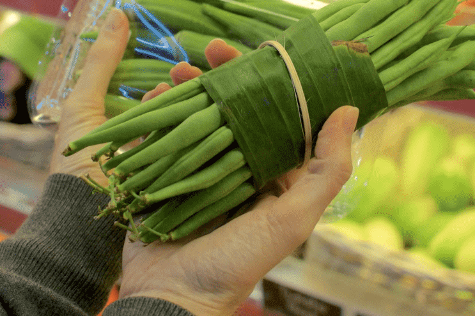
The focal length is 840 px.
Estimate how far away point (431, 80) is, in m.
0.426
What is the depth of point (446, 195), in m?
0.690
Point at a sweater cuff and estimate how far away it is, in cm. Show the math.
Pixel: (66, 242)
Edge pixels: (41, 194), (101, 305)
Apparent span = sqrt((101 - 41)^2 + (305 - 194)^2) = 126 px
Physical span: about 7.7 cm
Distance from the camera = focal length * physical span / apparent span = 840 * 7.7 / 126 = 51.3 cm
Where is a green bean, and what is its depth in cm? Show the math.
Pixel: (144, 122)
Edge pixels: (68, 147), (211, 99)
Apparent span = sqrt((211 - 68)^2 + (147 - 99)^2) = 151 px
Physical span: about 7.1 cm
Distance from the camera = focal length * physical span / apparent span = 840 * 7.1 / 151 = 39.5 cm
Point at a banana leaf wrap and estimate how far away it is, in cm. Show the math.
Pixel: (277, 102)
Edge pixels: (227, 126), (367, 56)
Apparent span = sqrt((367 - 227)^2 + (126 - 56)^2) = 157 px
Physical span: about 7.6 cm
Distance from the camera = focal length * physical span / apparent span = 840 * 7.6 / 157 = 40.7 cm
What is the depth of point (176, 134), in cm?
38.9
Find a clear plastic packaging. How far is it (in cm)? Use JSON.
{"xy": [169, 10], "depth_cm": 48.4}
